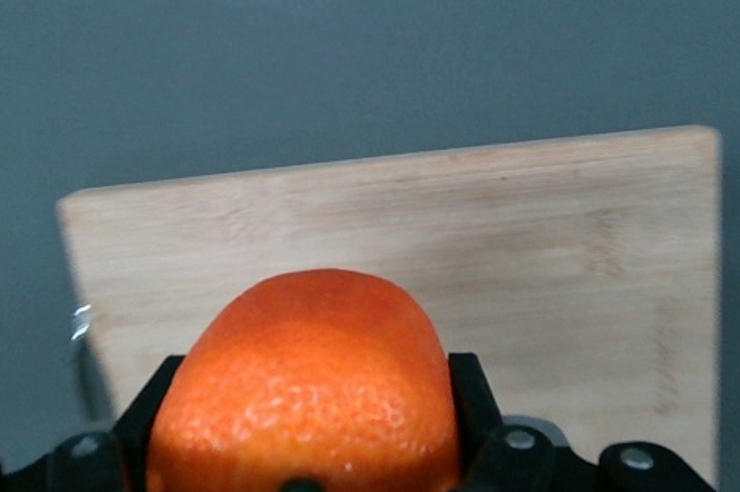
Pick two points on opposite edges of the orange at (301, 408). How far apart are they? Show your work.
True span ≈ 5.9 cm
Endpoints: (160, 408), (453, 408)
Apparent span = 453 − 160 = 293 px
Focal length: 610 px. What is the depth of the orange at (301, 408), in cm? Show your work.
Depth = focal length × true span ÷ apparent span = 610 × 5.9 ÷ 293 = 12.3 cm
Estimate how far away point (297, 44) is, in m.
0.30
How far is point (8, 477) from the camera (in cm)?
11.2
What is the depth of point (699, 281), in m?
0.31
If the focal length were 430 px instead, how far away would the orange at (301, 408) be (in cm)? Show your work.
Depth = focal length × true span ÷ apparent span = 430 × 5.9 ÷ 293 = 8.7 cm
